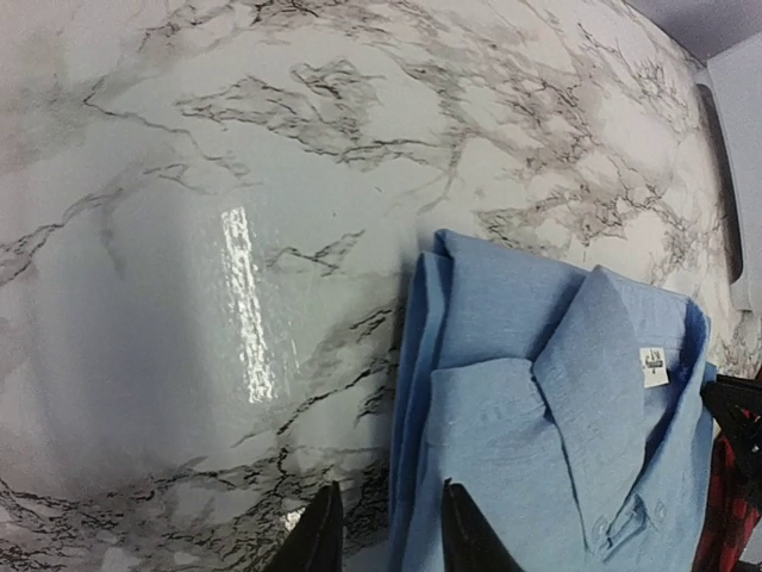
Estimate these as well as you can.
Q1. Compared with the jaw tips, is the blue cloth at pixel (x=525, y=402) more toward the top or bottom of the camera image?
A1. The blue cloth at pixel (x=525, y=402) is nearer the top of the camera image than the jaw tips.

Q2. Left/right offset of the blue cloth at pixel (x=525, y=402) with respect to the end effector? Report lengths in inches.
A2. Centering the tool tip on the blue cloth at pixel (x=525, y=402) calls for a sideways translation of 1.7 in right.

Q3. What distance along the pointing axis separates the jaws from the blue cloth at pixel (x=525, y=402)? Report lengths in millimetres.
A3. For the fingertips to be even with the blue cloth at pixel (x=525, y=402), the arm must advance 32 mm.

